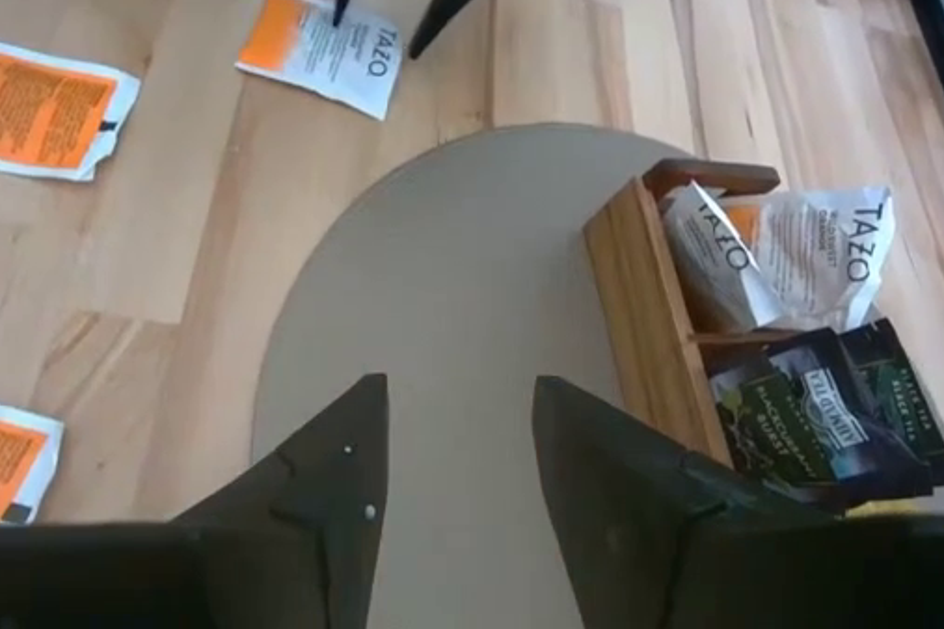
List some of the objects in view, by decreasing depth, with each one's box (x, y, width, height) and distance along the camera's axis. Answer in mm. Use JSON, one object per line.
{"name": "gray round placemat", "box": [253, 125, 432, 504], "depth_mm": 297}
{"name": "white tea packet", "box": [665, 184, 231, 149], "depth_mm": 268}
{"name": "wooden box", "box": [585, 160, 203, 305], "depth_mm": 268}
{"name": "black tea packet", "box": [709, 329, 224, 183], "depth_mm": 234}

